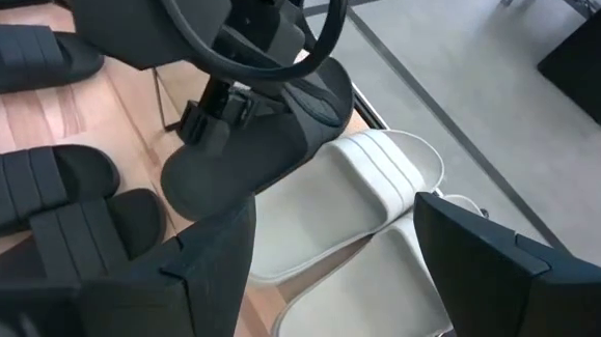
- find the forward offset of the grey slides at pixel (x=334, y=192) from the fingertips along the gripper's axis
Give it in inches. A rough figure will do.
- 8 inches
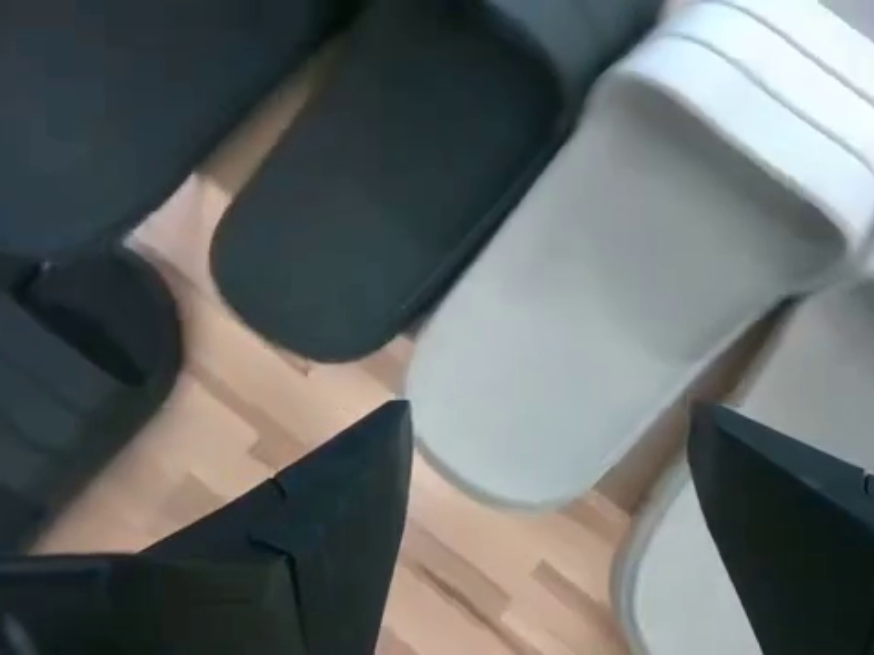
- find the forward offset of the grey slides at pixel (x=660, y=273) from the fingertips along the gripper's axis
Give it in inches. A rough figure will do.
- 4 inches
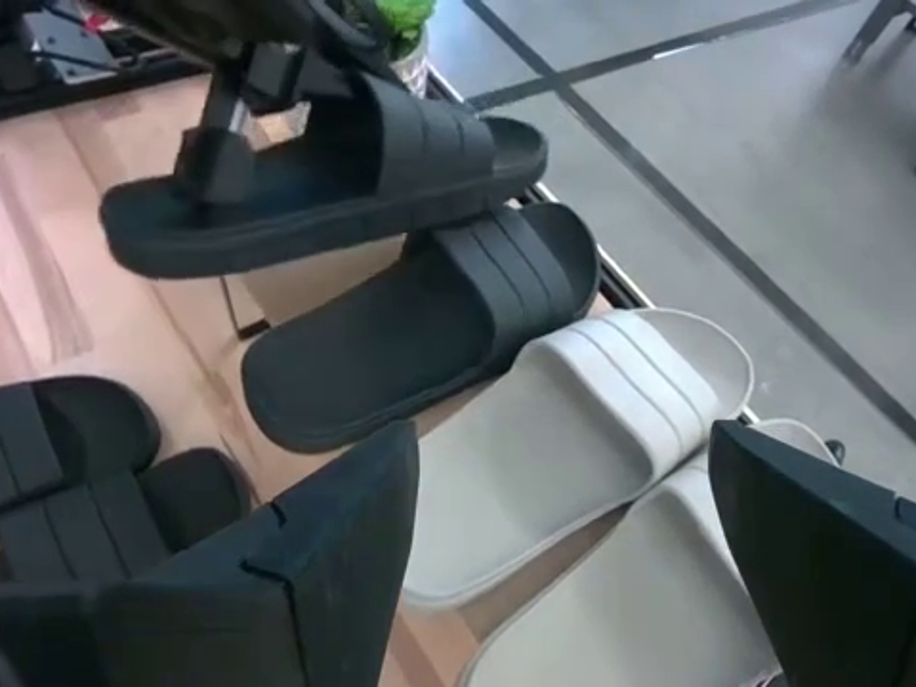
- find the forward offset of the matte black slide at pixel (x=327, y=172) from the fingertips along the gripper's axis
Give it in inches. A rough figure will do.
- 9 inches
